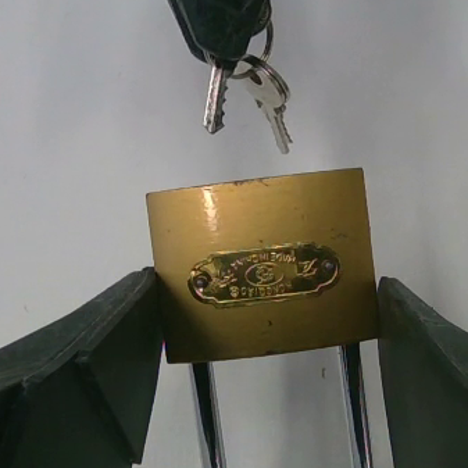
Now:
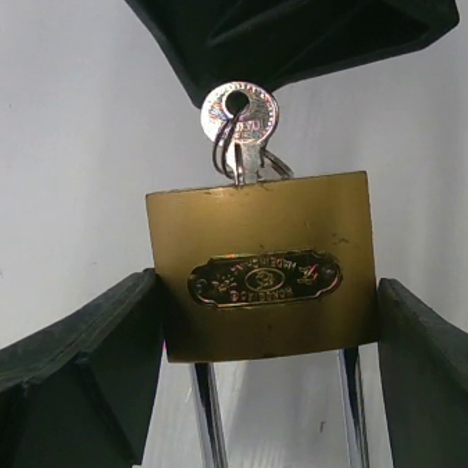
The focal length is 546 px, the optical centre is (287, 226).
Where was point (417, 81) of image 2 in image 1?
[355, 82]
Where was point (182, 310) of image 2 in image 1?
moved
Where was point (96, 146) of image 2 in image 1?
[98, 191]
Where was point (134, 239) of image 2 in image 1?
[136, 256]
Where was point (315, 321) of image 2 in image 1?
moved
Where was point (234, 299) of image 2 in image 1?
moved
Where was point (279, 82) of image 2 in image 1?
moved
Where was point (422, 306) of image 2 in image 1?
on the gripper
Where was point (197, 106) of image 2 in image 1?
moved
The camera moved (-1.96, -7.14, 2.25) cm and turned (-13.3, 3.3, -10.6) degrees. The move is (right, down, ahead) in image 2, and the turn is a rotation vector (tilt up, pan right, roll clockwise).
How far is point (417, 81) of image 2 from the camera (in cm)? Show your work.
Same point in image 1: (355, 82)
Lens distortion: small
With the camera's turn undone = (355, 82) rotated by (13.3, -3.3, 10.6) degrees = (368, -49)
Shift in y = -49 - 81 = -130 px
Pixels from centre = -49 - 226 = -275 px
Depth = (focal length × move down - pixels from centre × move ahead) / shift = (546 × (-7.14) - (-275) × 2.25) / (-130) = (-3898.44 - (-618.75)) / (-130) = -3279.69 / (-130) = 25.2 cm
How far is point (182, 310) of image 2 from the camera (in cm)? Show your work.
Same point in image 1: it moved, so can't triangulate
Depth ≈ 13.6 cm
